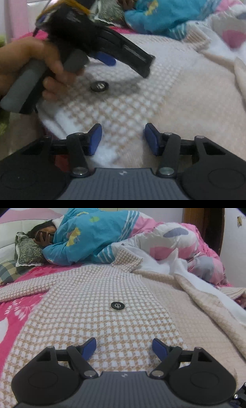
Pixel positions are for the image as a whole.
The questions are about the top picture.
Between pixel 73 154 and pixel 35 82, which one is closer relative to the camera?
pixel 73 154

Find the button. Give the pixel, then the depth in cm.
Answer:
[99,86], 19.7 cm

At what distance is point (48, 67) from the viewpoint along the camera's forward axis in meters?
0.15

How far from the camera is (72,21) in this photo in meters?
0.12

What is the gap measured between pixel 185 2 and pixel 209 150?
72.7cm

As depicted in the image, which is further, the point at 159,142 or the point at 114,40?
the point at 114,40

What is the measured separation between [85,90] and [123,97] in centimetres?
5.4

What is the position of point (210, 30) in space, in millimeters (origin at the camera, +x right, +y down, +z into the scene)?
(329, -262, 439)

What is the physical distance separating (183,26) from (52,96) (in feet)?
2.04

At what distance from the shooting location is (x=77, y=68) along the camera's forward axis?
0.17 metres

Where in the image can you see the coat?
[189,94]

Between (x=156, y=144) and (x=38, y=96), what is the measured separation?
139 mm

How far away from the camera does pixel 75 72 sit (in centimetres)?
17.8

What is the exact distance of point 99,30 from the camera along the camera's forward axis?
139mm

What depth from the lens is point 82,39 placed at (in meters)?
0.14

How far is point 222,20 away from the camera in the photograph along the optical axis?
38.9 centimetres

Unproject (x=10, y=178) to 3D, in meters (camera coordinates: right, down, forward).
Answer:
(-0.050, 0.034, 0.044)

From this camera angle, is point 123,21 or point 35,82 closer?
point 35,82

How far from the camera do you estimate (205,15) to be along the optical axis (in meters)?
0.55
